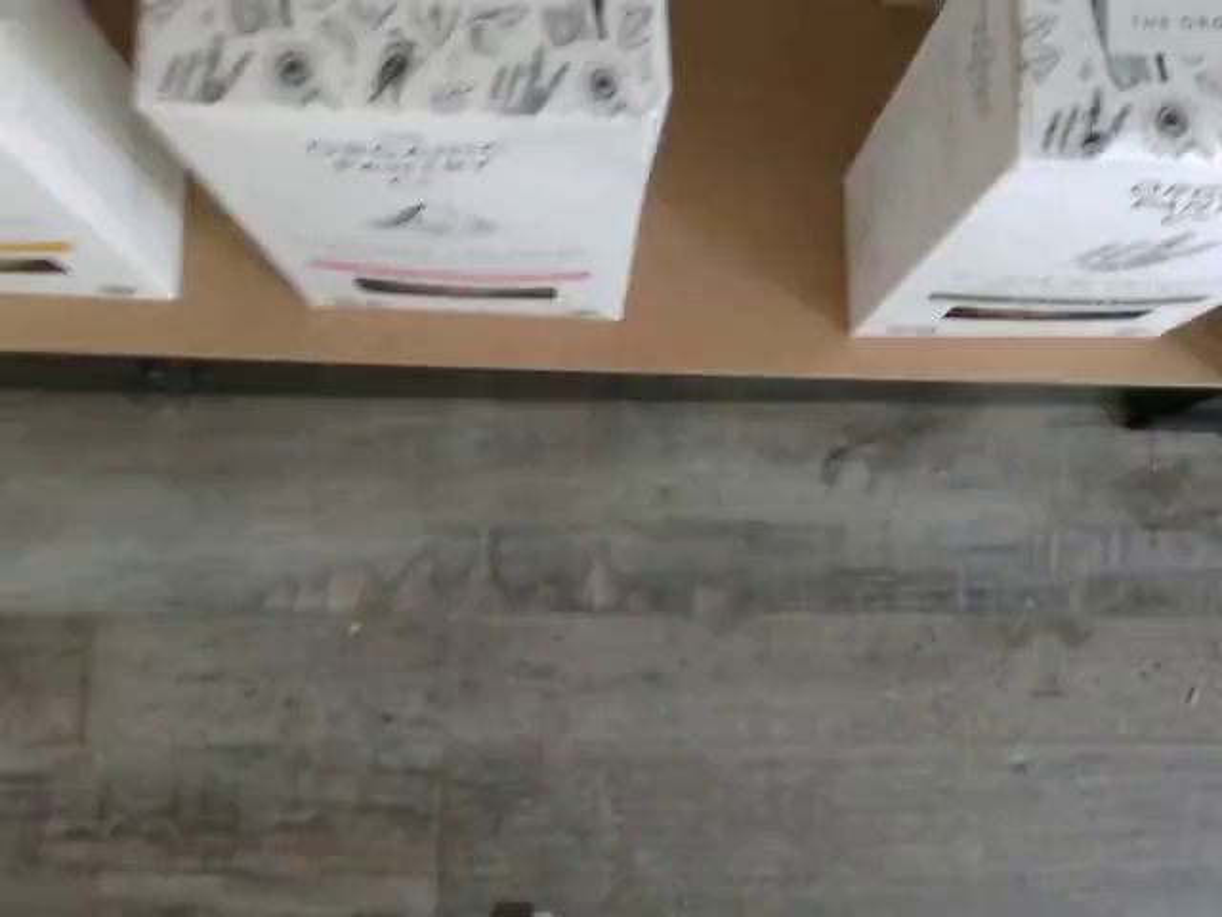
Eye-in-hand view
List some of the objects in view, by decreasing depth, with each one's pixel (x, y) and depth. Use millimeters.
1. white printed box: [92, 201]; 357 mm
2. white printed box: [453, 155]; 286 mm
3. white printed box: [1022, 176]; 280 mm

